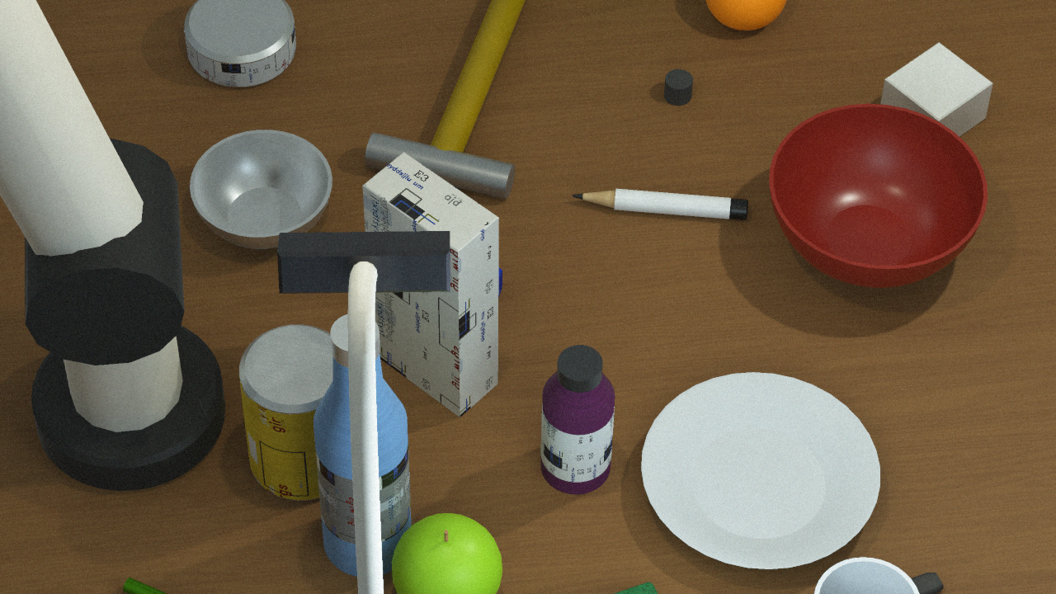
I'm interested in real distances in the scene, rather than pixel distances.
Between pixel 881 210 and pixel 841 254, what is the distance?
0.05 m

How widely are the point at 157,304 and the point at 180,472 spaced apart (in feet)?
0.60

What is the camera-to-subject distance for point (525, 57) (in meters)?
2.13

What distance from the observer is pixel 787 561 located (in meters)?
1.81

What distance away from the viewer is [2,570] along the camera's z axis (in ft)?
5.99

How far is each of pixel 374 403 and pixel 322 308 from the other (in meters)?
0.60

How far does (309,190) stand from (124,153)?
0.922ft

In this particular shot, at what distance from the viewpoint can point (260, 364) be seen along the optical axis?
1800 millimetres

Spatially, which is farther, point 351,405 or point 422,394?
point 422,394

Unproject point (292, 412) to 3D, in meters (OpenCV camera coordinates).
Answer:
(-0.154, 0.075, 1.780)

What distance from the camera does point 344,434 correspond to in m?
1.71

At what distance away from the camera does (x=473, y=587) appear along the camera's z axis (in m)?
1.76

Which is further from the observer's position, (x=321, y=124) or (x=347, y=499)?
(x=321, y=124)

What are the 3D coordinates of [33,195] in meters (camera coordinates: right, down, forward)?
(-0.302, -0.062, 1.658)

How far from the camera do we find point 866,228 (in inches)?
79.43

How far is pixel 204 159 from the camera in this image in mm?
2003
